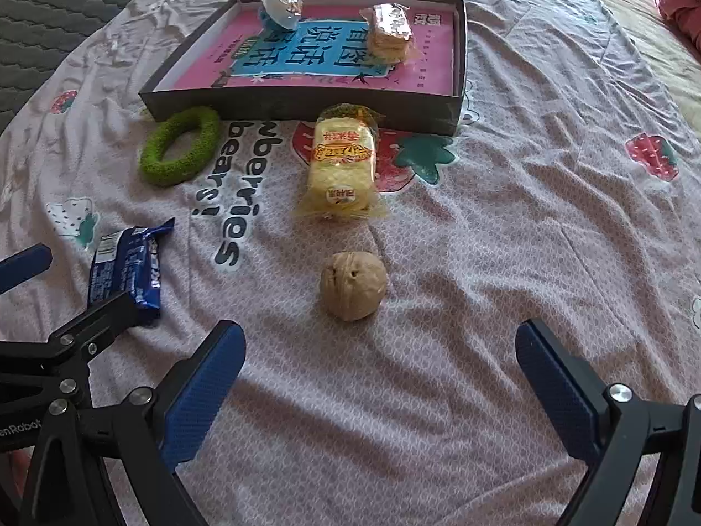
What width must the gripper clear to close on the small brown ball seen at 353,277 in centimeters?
3.2 cm.
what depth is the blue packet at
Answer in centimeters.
16.7 cm.
